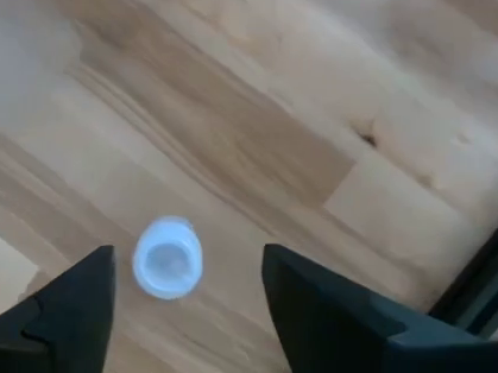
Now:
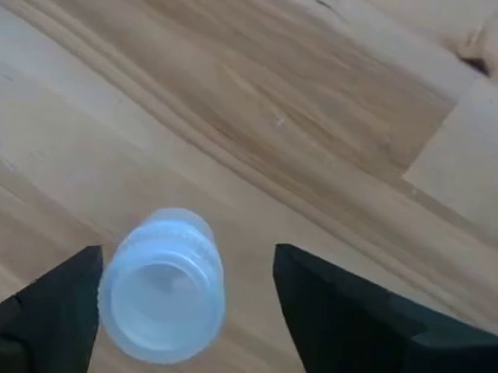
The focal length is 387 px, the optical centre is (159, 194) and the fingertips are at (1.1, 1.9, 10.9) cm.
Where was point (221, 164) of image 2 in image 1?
[209, 190]
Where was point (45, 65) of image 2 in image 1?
[96, 118]
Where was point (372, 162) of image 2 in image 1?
[304, 195]
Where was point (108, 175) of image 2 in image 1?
[132, 192]
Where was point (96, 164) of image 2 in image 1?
[125, 184]
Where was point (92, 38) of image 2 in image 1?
[129, 102]
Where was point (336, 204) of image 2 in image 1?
[281, 221]
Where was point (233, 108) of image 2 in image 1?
[219, 156]
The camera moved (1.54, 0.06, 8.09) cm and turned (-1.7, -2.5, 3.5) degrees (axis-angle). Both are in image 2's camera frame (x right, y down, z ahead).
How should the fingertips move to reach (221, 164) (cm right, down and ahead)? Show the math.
In image 1: (209, 190)
Lens distortion: small
Without the rotation = (209, 190) rotated by (1.7, 2.5, -3.5) degrees = (226, 175)
Shift in y = 175 - 164 = 11 px
Pixels from centre = 175 - 194 = -19 px
Depth = (focal length * move down - pixels from centre * move ahead) / shift = (387 * 0.06 - (-19) * 8.09) / 11 = (23.22 - (-153.71)) / 11 = 176.93 / 11 = 16.1 cm
Right of the camera = (x - centre x) * depth / focal length = (221 - 159) * 16.1 / 387 = 2.6 cm
Down from the camera = (y - centre y) * depth / focal length = (164 - 194) * 16.1 / 387 = -1.2 cm
From the fingertips = (right, down, depth) - fingertips = (2.6, -1.2, 16.1) - (1.1, 1.9, 10.9) = (1.5, -3.1, 5.2) cm
If I closed now, would that point be between the fingertips? no
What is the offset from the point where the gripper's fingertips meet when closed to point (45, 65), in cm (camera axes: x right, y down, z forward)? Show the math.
In image 1: (96, 118)
Lens distortion: small
Without the rotation = (96, 118) rotated by (1.7, 2.5, -3.5) degrees = (108, 110)
Shift in x = 108 - 45 = 63 px
Pixels from centre = 108 - 159 = -51 px
Depth = (focal length * move right - pixels from centre * move ahead) / shift = (387 * 1.54 - (-51) * 8.09) / 63 = (595.98 - (-412.59)) / 63 = 1008.57 / 63 = 16.0 cm
Right of the camera = (x - centre x) * depth / focal length = (45 - 159) * 16.0 / 387 = -4.7 cm
Down from the camera = (y - centre y) * depth / focal length = (65 - 194) * 16.0 / 387 = -5.3 cm
From the fingertips = (right, down, depth) - fingertips = (-4.7, -5.3, 16.0) - (1.1, 1.9, 10.9) = (-5.8, -7.2, 5.1) cm
If I closed now, would that point be between the fingertips? no
